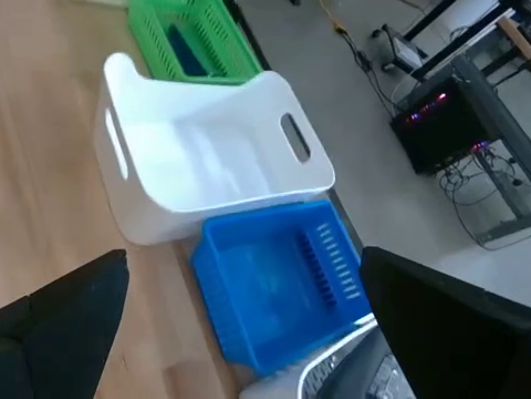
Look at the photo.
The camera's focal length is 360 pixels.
Question: distance from fingertips to the blue bin at [282, 276]? Answer in centimeters.
Answer: 25.1

